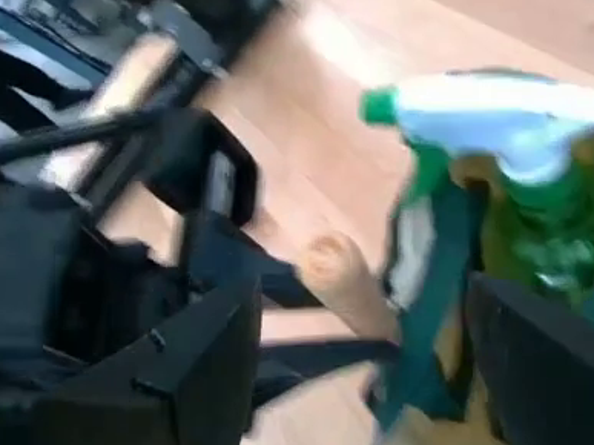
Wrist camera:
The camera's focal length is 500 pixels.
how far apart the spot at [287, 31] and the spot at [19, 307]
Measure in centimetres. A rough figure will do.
Around 43 cm
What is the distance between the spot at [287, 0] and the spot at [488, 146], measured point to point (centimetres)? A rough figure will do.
Around 40 cm
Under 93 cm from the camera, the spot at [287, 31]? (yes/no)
Yes
